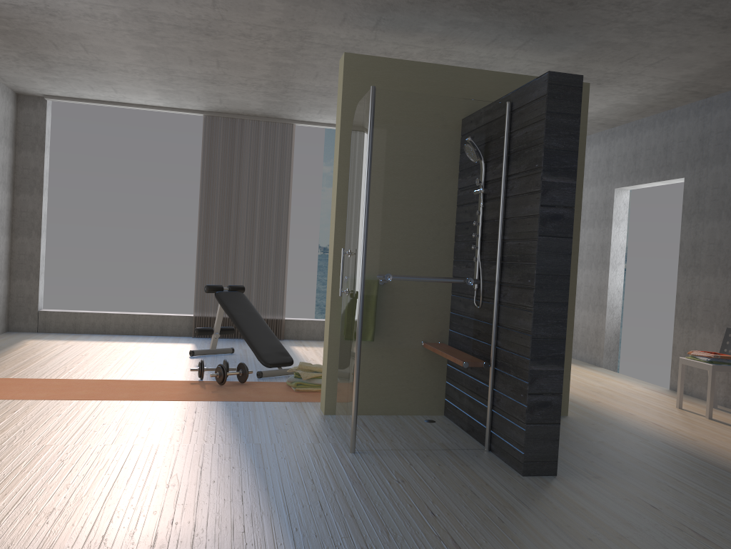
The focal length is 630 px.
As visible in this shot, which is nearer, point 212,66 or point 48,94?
point 212,66

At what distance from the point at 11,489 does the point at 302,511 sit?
1304 millimetres

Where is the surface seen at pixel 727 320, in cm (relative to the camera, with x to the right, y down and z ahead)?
(314, 40, 550)

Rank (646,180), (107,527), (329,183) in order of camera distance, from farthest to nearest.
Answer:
(329,183) → (646,180) → (107,527)

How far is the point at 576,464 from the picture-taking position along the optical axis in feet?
11.9

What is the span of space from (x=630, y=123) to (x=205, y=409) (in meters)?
5.46

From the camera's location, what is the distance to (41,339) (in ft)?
22.9

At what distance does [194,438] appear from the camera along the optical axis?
3712mm

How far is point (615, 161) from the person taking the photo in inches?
284

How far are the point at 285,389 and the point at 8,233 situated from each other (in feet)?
14.0

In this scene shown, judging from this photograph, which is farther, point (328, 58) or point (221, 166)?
point (221, 166)

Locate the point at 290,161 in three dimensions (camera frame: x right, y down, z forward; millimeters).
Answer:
(-937, -1421, 7953)

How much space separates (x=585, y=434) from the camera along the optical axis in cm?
431

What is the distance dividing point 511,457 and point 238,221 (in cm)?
525

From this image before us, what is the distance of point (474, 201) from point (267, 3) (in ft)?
6.44

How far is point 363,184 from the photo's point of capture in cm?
363

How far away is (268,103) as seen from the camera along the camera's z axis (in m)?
7.07

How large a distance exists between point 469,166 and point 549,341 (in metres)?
1.09

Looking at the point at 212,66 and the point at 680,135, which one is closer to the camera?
the point at 212,66

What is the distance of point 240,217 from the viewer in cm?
787

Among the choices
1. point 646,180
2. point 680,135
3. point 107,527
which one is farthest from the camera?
point 646,180

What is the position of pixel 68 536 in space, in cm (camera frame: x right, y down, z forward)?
(-113, 99, 240)

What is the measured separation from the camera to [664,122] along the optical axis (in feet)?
21.1
